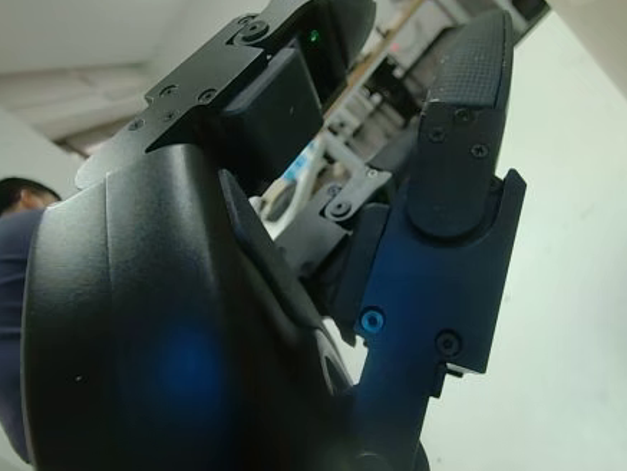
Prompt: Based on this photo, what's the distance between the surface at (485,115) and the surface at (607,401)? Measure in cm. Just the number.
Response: 16.8

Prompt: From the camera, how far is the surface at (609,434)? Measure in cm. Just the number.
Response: 15.7

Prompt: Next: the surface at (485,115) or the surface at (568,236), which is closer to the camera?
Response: surface at (485,115)

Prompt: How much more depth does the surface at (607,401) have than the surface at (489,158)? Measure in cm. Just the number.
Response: 10.4

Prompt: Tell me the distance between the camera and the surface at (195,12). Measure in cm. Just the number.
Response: 390.2

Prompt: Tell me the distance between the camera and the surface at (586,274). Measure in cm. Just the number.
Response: 22.1

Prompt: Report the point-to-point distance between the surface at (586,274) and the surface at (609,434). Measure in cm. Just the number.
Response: 9.2

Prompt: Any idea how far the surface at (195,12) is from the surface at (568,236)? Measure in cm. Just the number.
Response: 428.6

